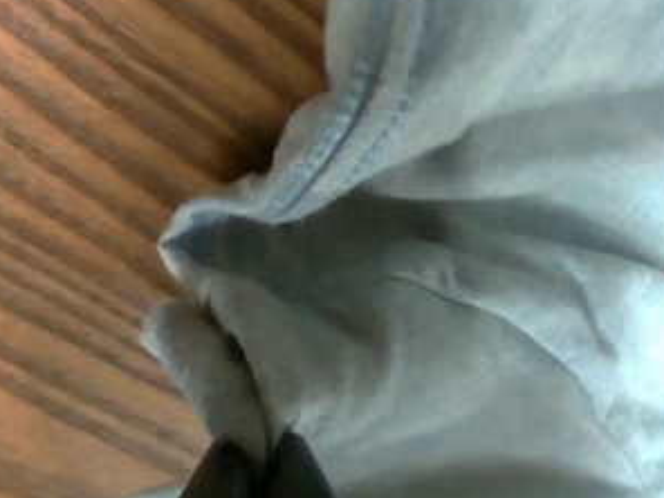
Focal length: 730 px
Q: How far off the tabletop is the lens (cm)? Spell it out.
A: eleven centimetres
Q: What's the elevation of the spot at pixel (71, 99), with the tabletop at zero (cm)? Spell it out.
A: zero centimetres
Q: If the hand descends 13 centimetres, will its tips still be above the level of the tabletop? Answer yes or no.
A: no
